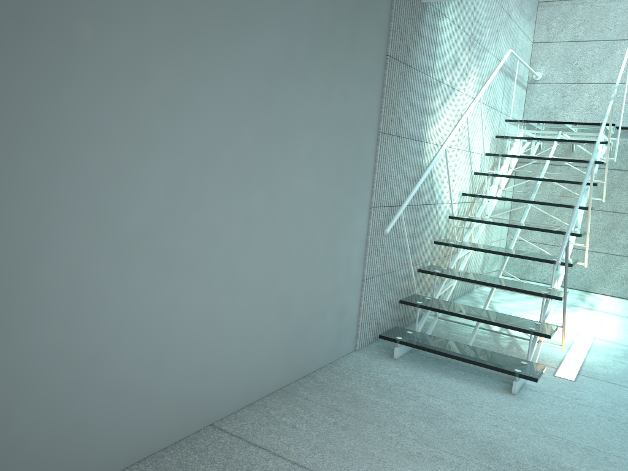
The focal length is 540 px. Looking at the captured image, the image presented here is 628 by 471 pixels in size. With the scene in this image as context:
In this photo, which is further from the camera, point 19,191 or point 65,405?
point 65,405

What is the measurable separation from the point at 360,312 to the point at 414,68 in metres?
1.44

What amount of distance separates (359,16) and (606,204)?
12.5 feet

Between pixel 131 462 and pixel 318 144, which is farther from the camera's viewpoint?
pixel 318 144

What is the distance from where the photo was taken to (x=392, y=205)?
317 cm

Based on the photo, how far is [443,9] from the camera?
3.42 meters

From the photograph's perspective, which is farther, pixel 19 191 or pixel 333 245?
pixel 333 245

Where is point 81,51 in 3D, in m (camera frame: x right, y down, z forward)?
(-0.61, -0.43, 1.42)

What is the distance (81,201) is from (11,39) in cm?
43

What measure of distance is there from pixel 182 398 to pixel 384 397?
97 cm

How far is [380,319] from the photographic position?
10.6ft

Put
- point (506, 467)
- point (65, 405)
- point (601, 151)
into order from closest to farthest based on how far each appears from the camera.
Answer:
point (65, 405)
point (506, 467)
point (601, 151)

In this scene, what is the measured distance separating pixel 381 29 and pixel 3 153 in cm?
202

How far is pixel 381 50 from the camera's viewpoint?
2825 millimetres

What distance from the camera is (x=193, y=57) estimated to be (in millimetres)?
1745

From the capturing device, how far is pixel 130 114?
1.57m

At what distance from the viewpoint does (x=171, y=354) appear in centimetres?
184

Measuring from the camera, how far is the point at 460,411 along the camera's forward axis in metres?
2.38

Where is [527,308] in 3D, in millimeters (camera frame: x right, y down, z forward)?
(1730, 748, 4411)

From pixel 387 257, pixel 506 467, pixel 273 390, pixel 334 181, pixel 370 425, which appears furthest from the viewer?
pixel 387 257

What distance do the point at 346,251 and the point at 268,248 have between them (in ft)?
2.20

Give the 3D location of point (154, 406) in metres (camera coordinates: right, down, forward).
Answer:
(-0.53, 0.63, 1.81)

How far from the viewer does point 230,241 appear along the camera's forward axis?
6.62 ft
